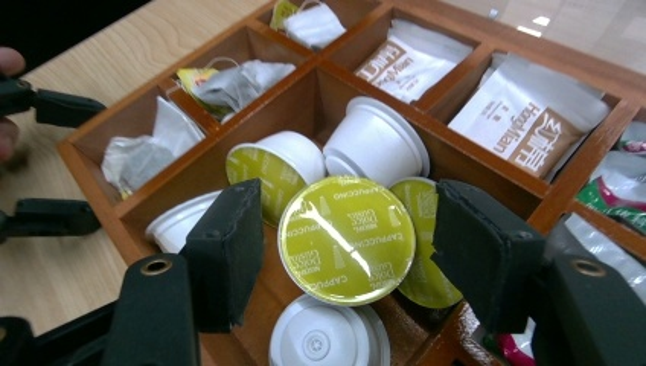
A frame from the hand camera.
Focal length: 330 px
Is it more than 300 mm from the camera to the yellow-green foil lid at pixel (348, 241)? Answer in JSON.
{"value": false}

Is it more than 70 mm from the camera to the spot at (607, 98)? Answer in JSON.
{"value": true}

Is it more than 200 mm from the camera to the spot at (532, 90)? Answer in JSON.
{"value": false}

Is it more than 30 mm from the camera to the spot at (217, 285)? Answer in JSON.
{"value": true}

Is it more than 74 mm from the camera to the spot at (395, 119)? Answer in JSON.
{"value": true}

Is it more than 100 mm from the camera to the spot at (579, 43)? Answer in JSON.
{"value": true}

